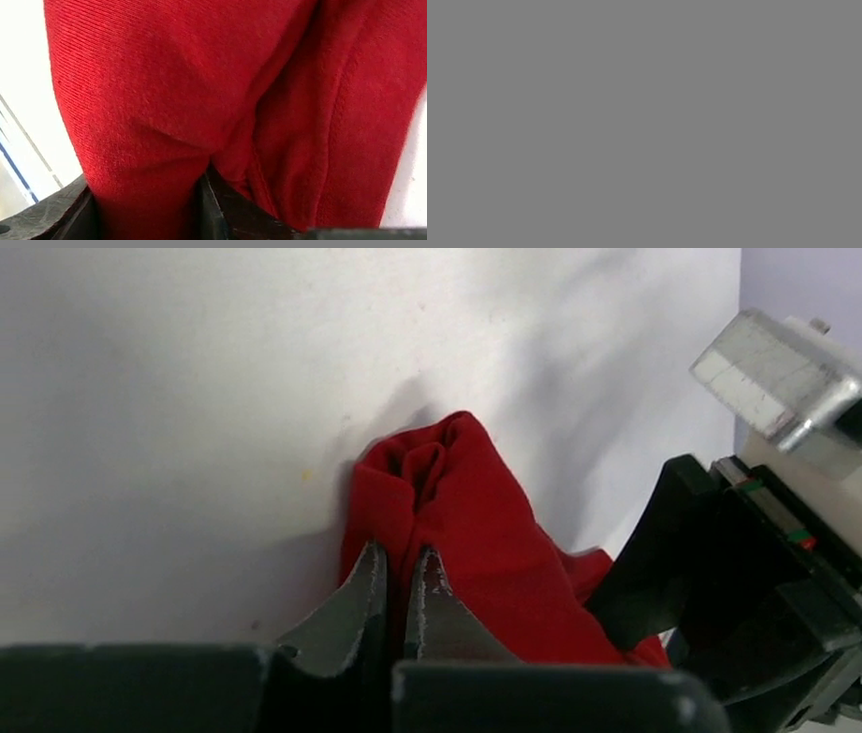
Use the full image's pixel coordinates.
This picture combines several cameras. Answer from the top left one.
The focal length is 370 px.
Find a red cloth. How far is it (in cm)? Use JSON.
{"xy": [189, 33], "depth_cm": 8.5}
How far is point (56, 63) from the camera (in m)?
0.094
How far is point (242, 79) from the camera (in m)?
0.097
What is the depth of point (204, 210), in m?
0.106
